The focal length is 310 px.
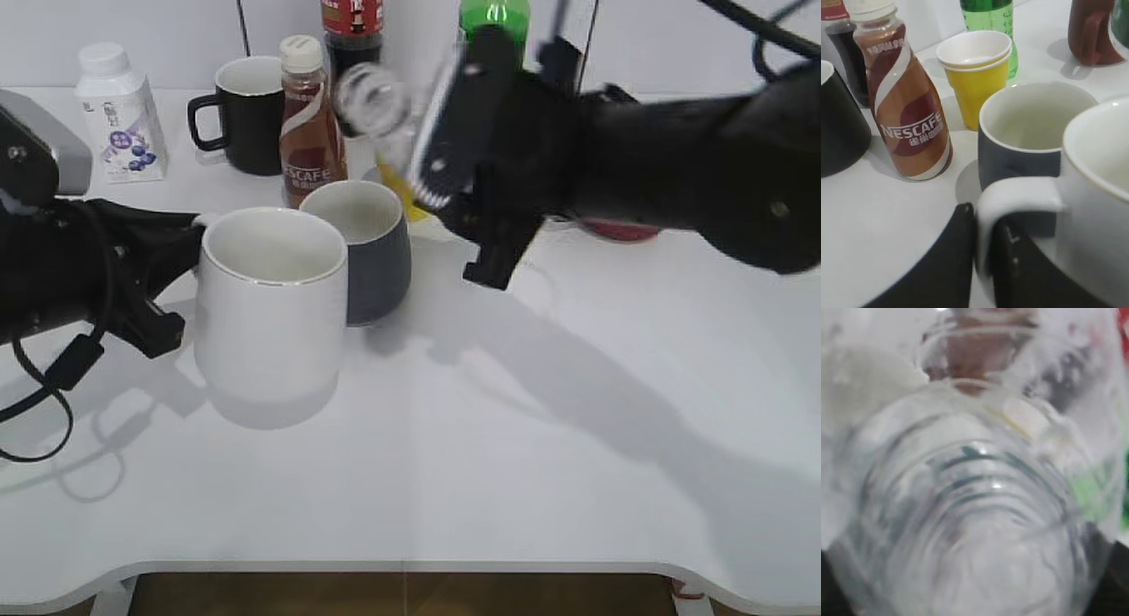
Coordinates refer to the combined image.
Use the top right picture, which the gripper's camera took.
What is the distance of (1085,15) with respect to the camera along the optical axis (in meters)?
0.354

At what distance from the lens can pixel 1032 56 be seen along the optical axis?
0.439m

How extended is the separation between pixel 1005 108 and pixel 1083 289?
17.3cm

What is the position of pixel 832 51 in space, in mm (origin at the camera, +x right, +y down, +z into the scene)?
(-196, -140, 432)

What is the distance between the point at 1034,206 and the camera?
95 millimetres

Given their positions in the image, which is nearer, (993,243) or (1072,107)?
(993,243)

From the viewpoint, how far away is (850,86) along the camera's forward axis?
0.387 meters

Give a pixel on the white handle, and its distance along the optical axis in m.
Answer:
(1017, 199), 0.096 m

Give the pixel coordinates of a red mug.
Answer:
(1091, 32)

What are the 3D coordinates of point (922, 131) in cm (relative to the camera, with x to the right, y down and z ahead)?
(-4.2, -1.8, 25.1)

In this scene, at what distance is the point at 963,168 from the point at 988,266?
18.6cm

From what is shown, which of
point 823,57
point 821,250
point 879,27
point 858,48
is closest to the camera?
point 879,27

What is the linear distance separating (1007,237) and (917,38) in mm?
476

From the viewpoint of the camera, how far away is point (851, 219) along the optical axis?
0.265m

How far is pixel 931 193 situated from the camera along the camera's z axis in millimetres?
271

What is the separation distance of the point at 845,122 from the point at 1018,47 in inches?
11.14

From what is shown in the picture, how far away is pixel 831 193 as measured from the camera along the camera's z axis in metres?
0.292

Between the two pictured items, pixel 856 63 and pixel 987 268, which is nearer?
pixel 987 268

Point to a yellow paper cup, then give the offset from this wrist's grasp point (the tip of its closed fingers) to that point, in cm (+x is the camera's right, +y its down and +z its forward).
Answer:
[975, 70], offset (-0.2, -10.1, 15.3)

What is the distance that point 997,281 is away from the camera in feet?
0.312
